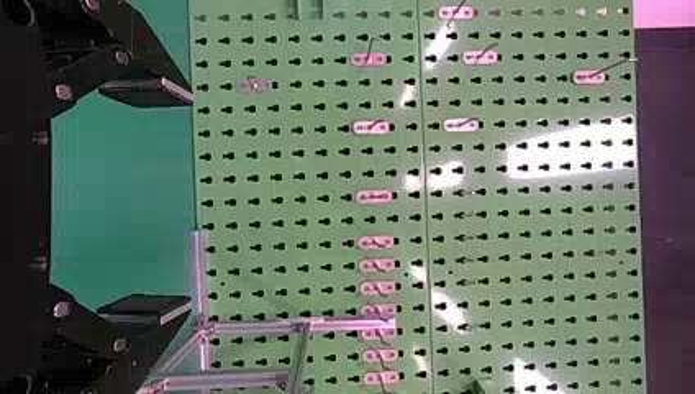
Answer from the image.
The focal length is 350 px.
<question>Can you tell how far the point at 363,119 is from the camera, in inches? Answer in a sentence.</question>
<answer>The point at 363,119 lies at roughly 30.5 inches from the camera.</answer>
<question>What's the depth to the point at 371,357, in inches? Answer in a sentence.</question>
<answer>The point at 371,357 sits 30.5 inches from the camera.</answer>
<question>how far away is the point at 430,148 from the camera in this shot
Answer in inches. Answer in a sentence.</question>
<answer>Relative to the camera, the point at 430,148 sits at a depth of 31.0 inches.</answer>
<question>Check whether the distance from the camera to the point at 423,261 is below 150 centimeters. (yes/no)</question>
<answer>Yes.</answer>
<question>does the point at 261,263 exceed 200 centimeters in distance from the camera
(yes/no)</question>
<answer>No.</answer>
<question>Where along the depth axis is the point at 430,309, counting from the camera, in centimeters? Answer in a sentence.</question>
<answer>The estimated depth of the point at 430,309 from the camera is 78.2 centimeters.</answer>
